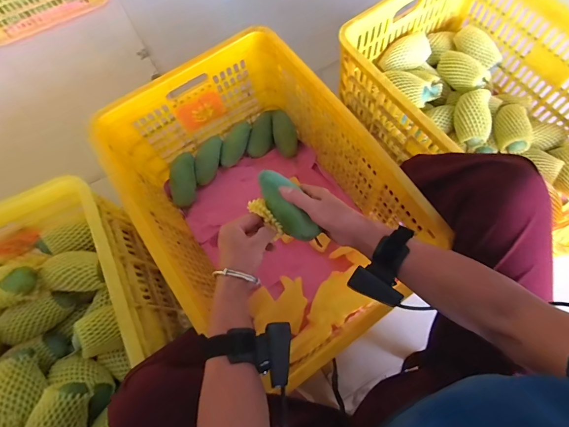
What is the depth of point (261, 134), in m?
0.86
